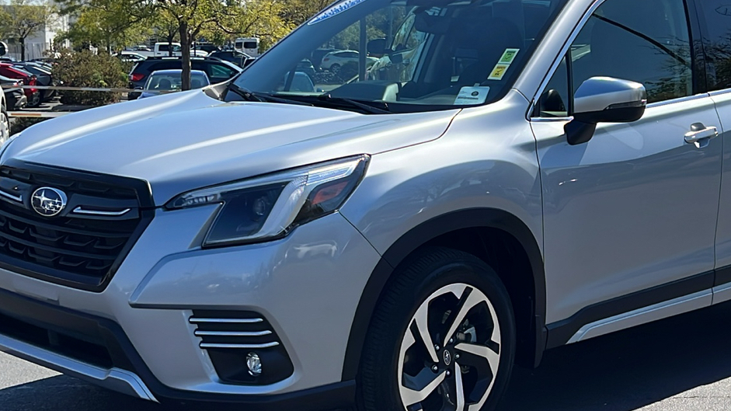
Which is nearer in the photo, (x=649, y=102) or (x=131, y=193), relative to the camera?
(x=131, y=193)

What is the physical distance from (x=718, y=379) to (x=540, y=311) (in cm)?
134

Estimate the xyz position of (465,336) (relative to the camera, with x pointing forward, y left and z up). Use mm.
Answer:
(4171, -369, -480)

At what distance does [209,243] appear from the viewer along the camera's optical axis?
143 inches

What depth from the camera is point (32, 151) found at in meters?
4.19

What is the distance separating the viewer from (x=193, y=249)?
3619 millimetres

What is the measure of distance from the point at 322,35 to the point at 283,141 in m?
1.58

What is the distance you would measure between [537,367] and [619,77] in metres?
1.42

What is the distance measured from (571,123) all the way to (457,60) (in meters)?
0.54

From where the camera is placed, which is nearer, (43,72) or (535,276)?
(535,276)

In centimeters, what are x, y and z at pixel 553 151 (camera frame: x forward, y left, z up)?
(438, -73, 21)

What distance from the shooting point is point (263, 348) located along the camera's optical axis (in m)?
3.65

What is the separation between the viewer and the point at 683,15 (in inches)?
202

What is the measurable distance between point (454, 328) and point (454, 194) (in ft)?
1.60

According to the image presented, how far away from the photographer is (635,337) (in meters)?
5.97

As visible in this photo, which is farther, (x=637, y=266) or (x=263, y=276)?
(x=637, y=266)

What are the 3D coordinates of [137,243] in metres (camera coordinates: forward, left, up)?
(3.67, 0.73, -0.12)

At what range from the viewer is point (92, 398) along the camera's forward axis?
193 inches

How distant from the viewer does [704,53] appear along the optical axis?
203 inches

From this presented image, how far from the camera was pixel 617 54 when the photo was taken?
482 cm

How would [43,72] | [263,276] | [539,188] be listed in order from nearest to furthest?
[263,276] < [539,188] < [43,72]

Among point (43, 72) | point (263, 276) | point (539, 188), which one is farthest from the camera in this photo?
point (43, 72)

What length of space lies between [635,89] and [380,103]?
100 centimetres
